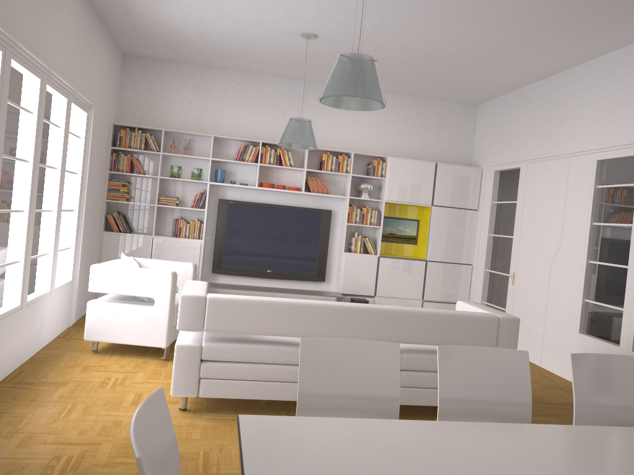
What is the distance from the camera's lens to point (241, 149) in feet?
25.3

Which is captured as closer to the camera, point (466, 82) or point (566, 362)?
point (566, 362)

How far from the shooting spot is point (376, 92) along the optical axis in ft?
11.4

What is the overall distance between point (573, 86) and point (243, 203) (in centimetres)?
450

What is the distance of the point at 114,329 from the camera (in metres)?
5.11

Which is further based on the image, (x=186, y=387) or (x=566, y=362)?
(x=566, y=362)

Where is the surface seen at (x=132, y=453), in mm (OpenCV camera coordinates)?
(-1081, 1329, 3210)

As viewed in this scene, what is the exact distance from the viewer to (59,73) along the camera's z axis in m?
4.84

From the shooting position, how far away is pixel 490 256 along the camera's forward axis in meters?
7.96

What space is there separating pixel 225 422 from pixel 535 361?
4.22 meters

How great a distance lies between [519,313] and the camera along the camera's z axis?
6.96 meters

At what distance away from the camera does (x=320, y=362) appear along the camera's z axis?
8.16ft

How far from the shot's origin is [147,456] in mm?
1356

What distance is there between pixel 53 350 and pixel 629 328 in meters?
5.39

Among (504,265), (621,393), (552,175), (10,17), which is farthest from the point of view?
(504,265)

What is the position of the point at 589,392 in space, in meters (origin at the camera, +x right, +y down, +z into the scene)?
(1.34, 0.82, 2.71)

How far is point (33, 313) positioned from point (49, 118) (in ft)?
5.72

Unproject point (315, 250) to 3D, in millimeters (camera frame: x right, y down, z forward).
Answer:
(-23, 357, 8101)

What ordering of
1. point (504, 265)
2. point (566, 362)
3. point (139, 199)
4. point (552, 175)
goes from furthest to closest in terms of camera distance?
point (504, 265)
point (139, 199)
point (552, 175)
point (566, 362)

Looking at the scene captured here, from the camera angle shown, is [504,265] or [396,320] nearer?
[396,320]

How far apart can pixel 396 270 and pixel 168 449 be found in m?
6.74

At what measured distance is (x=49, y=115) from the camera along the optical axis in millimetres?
4888

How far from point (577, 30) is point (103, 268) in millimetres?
5009
